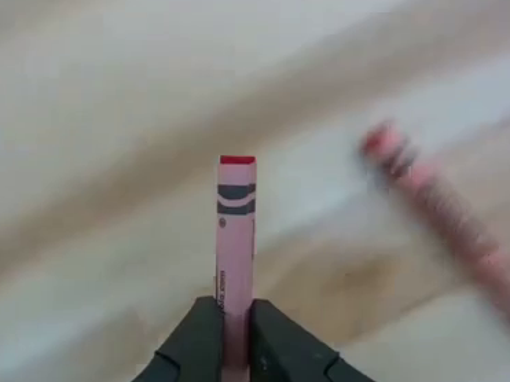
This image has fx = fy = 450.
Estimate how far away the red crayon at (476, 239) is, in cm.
13.5
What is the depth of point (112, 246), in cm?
14.1
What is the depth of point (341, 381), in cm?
6.6
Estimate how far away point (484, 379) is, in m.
0.14
